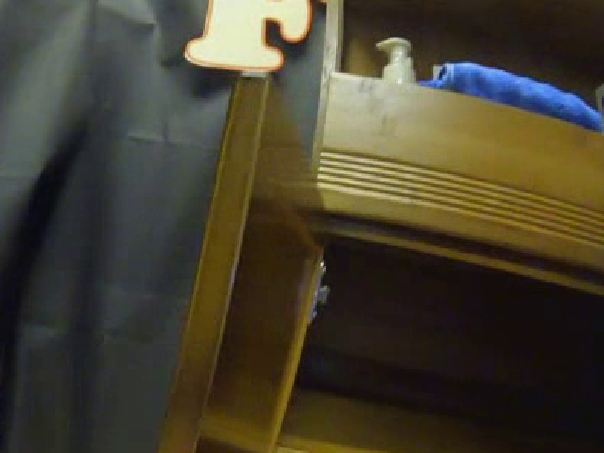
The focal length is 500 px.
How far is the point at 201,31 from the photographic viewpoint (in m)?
0.734

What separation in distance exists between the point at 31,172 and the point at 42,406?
37.3 centimetres

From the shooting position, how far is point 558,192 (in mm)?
330

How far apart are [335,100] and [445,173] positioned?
99mm

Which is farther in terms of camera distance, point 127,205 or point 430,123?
point 127,205

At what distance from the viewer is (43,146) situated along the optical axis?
1.979ft

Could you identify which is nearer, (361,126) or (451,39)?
(361,126)

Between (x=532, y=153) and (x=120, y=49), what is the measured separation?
62.7 centimetres

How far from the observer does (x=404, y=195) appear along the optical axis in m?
0.344

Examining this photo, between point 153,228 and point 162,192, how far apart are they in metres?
0.062

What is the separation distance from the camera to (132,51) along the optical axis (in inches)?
27.69

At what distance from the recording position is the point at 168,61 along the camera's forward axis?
719 mm

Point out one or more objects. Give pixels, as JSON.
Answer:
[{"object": "small bottle", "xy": [393, 58]}]

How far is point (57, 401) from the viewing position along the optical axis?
56.5 cm

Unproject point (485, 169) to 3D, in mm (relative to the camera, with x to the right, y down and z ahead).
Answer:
(136, -51, 341)

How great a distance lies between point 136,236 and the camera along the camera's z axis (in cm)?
65.0

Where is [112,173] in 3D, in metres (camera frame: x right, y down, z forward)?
(-0.260, -0.091, 0.650)
